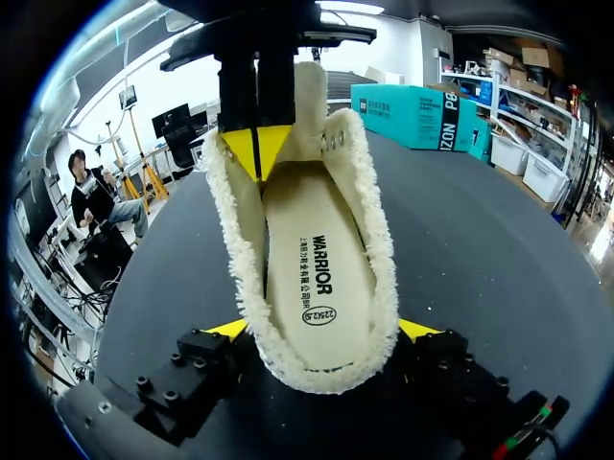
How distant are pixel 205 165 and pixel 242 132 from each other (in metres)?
0.03

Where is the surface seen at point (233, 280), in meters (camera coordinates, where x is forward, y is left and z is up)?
(0.147, 0.068, -0.029)

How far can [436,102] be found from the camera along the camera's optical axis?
29.3cm

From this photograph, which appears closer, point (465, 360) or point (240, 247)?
point (465, 360)

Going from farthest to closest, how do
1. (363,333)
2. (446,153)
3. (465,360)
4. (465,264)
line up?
(446,153)
(465,264)
(363,333)
(465,360)

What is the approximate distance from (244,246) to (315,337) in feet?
0.17

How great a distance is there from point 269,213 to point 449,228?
172 millimetres

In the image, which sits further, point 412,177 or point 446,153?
point 446,153

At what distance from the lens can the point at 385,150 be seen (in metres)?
0.35

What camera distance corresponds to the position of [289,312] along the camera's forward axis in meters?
0.10

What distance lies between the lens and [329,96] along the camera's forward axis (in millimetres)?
2156

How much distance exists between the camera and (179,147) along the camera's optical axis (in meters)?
1.85

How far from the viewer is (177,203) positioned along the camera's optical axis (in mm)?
267

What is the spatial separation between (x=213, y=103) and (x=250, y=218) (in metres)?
3.38

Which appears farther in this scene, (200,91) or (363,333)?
(200,91)

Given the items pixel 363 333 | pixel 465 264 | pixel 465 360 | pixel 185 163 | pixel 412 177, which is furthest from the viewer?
pixel 185 163

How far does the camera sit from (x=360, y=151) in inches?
3.75

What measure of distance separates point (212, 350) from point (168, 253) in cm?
17.7

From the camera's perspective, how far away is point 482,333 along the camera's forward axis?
0.09m

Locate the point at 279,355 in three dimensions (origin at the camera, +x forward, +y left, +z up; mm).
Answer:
(66, 15, -41)

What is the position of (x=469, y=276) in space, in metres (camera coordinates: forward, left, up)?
(0.130, -0.122, -0.026)

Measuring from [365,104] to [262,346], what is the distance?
2.033ft

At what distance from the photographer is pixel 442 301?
0.12m
